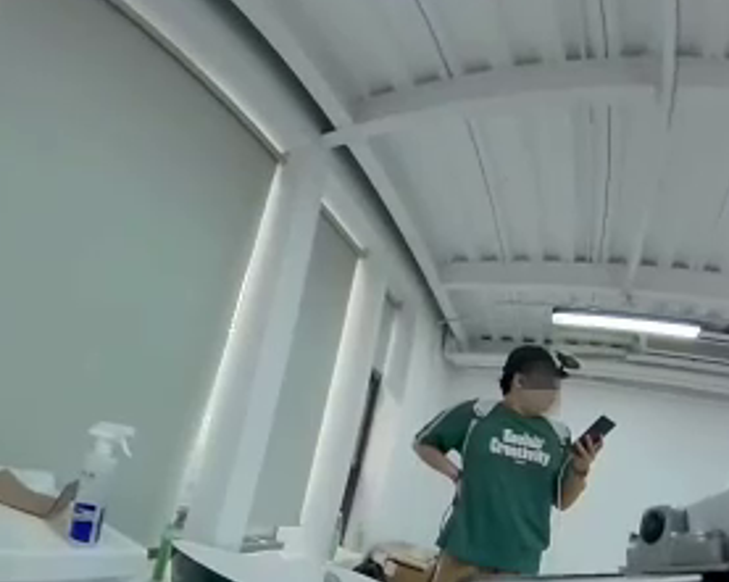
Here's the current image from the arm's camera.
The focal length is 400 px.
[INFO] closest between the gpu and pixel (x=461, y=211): Gpu not visible.
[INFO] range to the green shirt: 1.40 meters.
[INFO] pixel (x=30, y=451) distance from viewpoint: 0.85 meters.
